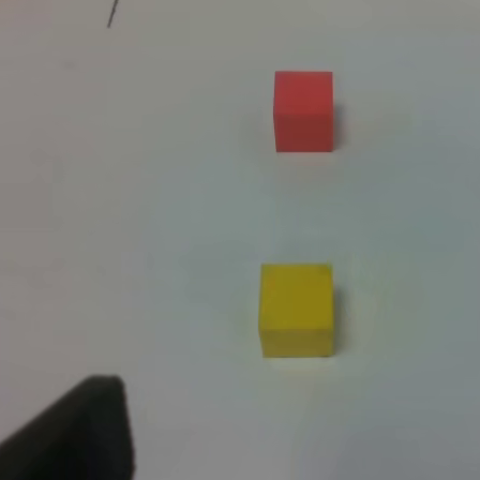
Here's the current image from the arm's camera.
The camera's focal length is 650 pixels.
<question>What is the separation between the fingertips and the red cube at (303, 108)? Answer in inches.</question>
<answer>13.1 in.</answer>
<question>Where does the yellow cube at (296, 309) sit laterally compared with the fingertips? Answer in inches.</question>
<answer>Left 0.5 in.</answer>
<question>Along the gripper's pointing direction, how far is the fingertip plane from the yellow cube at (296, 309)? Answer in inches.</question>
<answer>8.2 in.</answer>
